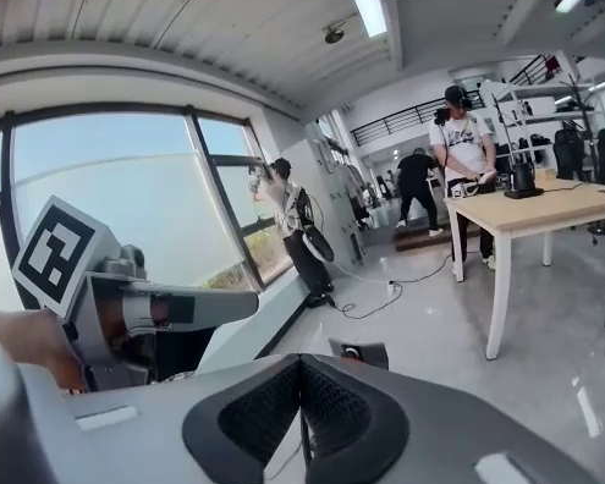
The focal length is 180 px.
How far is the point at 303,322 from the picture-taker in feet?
5.632

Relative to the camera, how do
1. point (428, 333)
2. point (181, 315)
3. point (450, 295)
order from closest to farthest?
point (181, 315), point (428, 333), point (450, 295)

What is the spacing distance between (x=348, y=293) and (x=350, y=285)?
7.86 inches

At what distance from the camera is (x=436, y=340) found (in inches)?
36.07

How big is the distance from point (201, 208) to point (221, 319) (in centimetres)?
177.8

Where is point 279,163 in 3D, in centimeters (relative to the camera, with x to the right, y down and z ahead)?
(-21.7, -75.0, 169.9)

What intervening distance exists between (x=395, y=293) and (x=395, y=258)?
0.898 m

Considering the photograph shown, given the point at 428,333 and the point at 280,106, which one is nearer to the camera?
the point at 428,333

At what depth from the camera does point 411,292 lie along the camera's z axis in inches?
58.74

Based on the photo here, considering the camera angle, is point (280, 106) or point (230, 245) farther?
point (280, 106)

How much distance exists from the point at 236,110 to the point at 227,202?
1294 mm

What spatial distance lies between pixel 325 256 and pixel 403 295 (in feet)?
2.619

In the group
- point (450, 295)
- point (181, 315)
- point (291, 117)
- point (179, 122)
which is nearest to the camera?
point (181, 315)

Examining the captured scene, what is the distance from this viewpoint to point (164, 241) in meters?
1.265

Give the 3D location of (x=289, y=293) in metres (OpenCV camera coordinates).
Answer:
(-0.136, 0.524, 1.815)

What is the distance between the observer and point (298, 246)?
70.26 inches

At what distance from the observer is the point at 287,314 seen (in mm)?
1718

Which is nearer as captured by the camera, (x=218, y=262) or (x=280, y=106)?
(x=218, y=262)

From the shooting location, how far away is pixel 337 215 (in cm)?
225.7

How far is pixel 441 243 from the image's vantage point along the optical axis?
2.201 meters

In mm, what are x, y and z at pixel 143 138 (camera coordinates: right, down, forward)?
(-1367, -936, 1222)

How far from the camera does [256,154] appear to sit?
2.429 metres

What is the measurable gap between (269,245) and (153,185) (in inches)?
56.00
